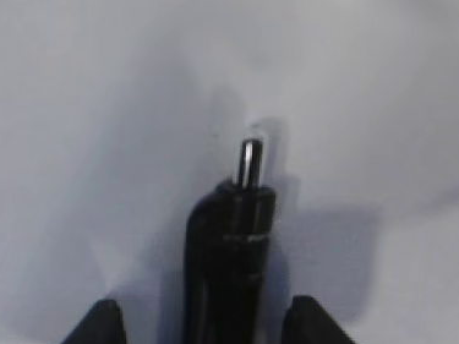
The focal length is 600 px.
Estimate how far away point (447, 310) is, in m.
0.124
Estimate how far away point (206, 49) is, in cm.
11.0
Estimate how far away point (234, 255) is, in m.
0.109
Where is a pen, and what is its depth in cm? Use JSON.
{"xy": [225, 274], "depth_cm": 11.0}
